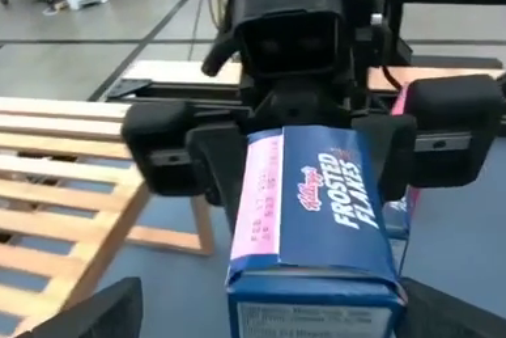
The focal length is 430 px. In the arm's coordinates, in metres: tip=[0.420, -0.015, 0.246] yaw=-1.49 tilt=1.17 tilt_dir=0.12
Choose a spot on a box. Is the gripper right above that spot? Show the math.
Box: pixel (317, 304)
Where the gripper would land: (267, 295)
Offset right in the picture ≈ 0.012 m
Offset up in the picture ≈ -0.006 m
Picture right, in the arm's axes = (cos(yaw), sin(yaw)) = (cos(-1.49), sin(-1.49)) = (0.081, -0.997)
Picture up, in the arm's axes = (-sin(yaw), cos(yaw)) = (0.997, 0.081)
Move = offset right · picture right + offset up · picture up = 0.012 · (0.081, -0.997) + (-0.006) · (0.997, 0.081) = (-0.005, -0.012) m
Target = tip + move = (0.420, -0.015) + (-0.005, -0.012) = (0.415, -0.027) m
Distance to move = √((-0.005)² + (-0.012)²) = 0.013 m
Lined up (within 0.02 m)? 0.013 < 0.02, so yes
